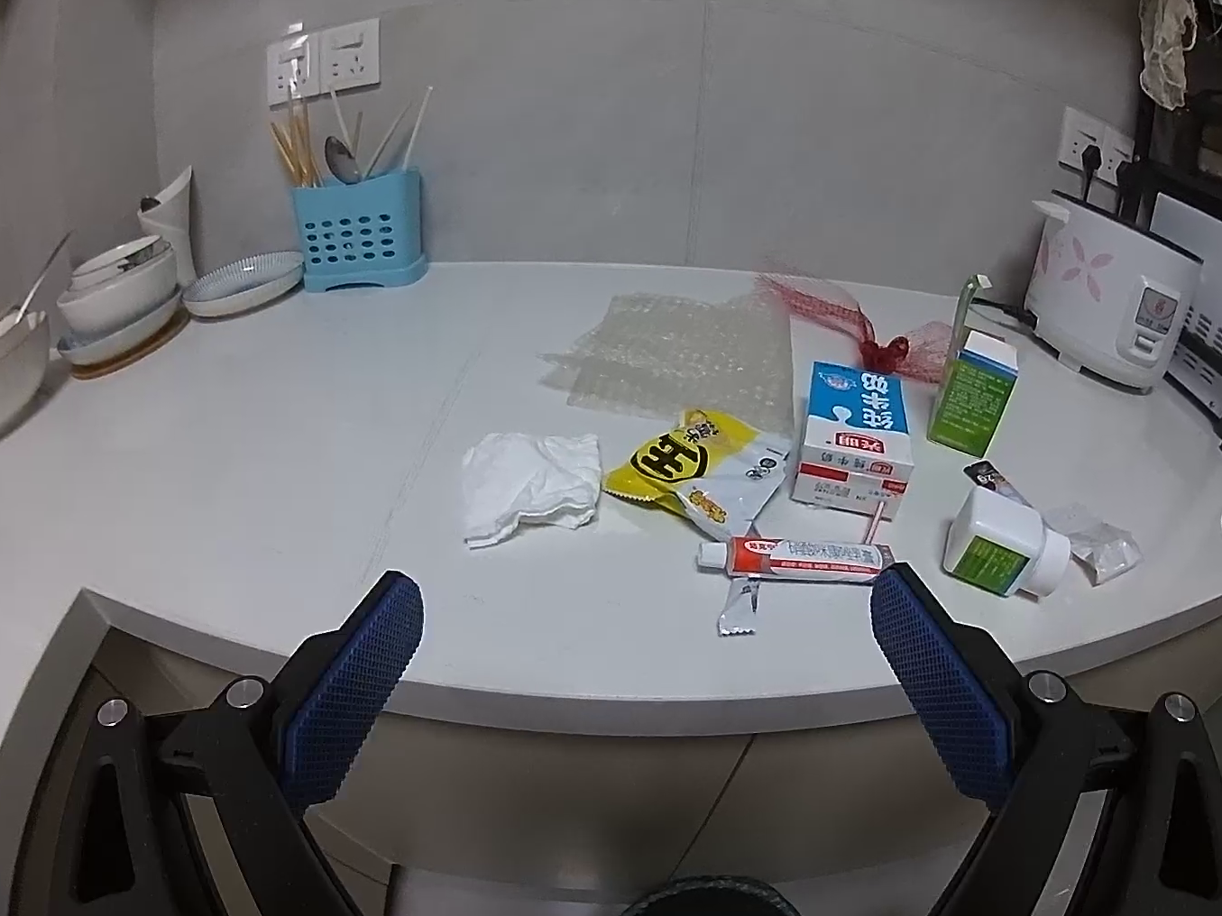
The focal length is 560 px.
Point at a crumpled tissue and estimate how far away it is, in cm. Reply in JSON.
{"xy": [529, 488], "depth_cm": 28.8}
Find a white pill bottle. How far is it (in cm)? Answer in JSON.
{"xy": [1003, 546], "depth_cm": 23.6}
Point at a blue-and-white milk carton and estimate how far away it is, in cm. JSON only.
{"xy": [856, 440], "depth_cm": 29.5}
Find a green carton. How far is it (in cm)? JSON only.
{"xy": [976, 398], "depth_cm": 33.9}
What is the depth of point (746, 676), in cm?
21.6
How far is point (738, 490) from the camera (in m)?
0.297
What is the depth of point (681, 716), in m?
0.214
